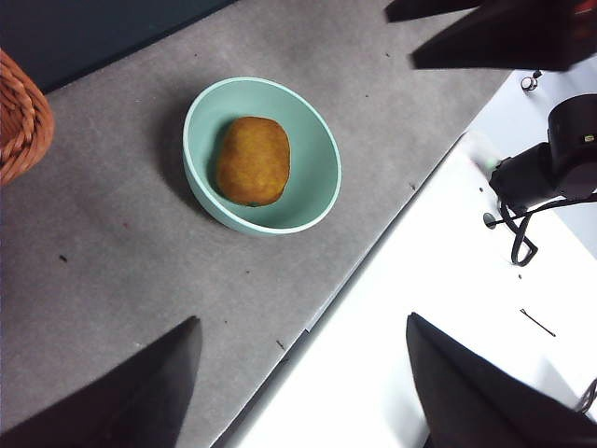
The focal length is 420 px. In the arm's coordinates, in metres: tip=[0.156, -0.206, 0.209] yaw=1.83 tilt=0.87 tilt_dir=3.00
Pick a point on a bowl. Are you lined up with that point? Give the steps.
Bowl: pixel (322, 192)
Going straight down, the gripper lands at: (185, 378)
Offset right in the image ≈ 0.080 m
Offset up in the image ≈ 0.134 m
Image right, in the arm's axes = (cos(yaw), sin(yaw)) = (cos(1.83), sin(1.83)) = (-0.256, 0.967)
Image up, in the arm's axes = (-sin(yaw), cos(yaw)) = (-0.967, -0.256)
Move = offset right × image right + offset up × image up = 0.080 × (-0.256, 0.967) + 0.134 × (-0.967, -0.256) = (-0.150, 0.043) m
Goal = tip + move = (0.156, -0.206) + (-0.150, 0.043) = (0.006, -0.163) m
Distance to move = √((-0.150)² + 0.043²) = 0.156 m
Lined up (within 0.02 m)? 0.156 ≥ 0.02, so no
